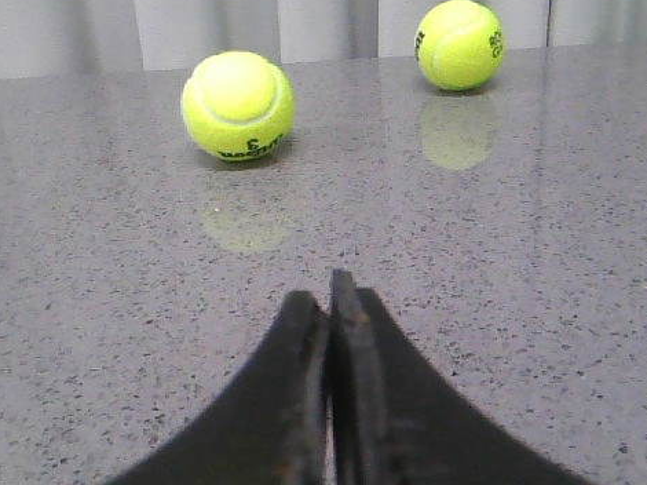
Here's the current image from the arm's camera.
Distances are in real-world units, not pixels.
Distance of the spot at pixel (10, 234) relative to the spot at pixel (112, 14)?
345 mm
Say whether the spot at pixel (298, 476) sits closer to the lens than the spot at pixel (222, 316) does. Write 1 for yes and 0 for no.
1
For this image, is the spot at pixel (372, 285) less than 520 mm away from the camera? Write 1 for yes and 0 for no.
1
how far is it the spot at pixel (298, 476) to the spot at pixel (222, 316)
225 mm
What depth would a depth sensor at the camera report for the spot at pixel (10, 234)?
377 mm
